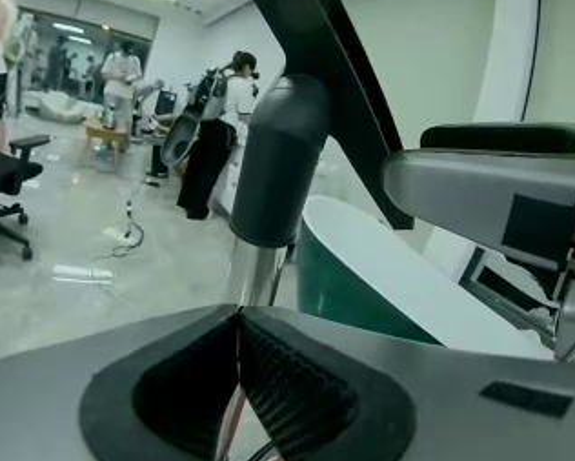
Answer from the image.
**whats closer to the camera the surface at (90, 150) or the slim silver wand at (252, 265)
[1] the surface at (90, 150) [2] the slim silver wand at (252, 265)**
2

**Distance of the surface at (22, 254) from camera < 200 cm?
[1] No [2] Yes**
2

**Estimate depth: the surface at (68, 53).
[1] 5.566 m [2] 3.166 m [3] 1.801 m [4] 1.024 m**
2

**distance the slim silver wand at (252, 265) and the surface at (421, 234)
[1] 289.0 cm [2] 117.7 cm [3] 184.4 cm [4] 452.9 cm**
3

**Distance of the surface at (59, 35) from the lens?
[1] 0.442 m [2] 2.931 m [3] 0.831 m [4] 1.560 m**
2

